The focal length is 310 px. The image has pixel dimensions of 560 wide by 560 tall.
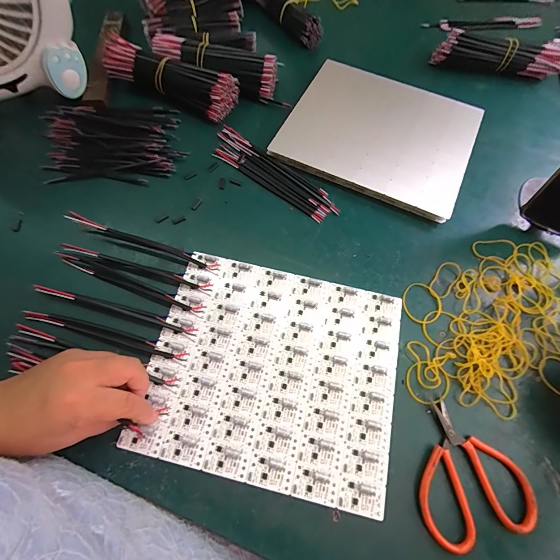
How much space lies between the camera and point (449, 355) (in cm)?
30.9

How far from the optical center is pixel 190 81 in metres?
0.42

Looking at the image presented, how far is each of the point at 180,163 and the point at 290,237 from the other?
17.7 cm

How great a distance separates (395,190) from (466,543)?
34.4 centimetres

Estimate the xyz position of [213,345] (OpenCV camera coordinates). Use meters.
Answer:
(-0.067, 0.067, 0.308)

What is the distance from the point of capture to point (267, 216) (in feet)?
1.22

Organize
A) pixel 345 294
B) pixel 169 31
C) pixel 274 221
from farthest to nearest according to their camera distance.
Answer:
pixel 169 31
pixel 274 221
pixel 345 294

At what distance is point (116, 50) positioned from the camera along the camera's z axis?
0.41 meters

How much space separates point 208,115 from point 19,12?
0.774ft

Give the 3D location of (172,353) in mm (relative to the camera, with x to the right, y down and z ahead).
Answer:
(-107, 73, 304)

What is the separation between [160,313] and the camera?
318mm

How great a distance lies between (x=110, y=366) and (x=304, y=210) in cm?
26.1

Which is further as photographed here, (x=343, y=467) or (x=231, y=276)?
(x=231, y=276)

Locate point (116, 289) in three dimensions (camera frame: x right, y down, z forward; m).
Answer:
(-0.175, 0.010, 0.326)

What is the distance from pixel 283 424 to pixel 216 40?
1.715 feet

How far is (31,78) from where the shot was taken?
0.41 m

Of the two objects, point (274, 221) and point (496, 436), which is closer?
point (496, 436)

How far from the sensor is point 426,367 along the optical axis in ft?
1.00

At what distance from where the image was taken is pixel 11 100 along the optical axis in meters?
0.41

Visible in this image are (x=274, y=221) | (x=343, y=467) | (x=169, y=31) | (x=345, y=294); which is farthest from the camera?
(x=169, y=31)

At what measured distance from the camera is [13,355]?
29.5 centimetres

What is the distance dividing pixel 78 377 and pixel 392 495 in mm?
275

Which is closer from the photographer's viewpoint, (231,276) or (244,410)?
(244,410)
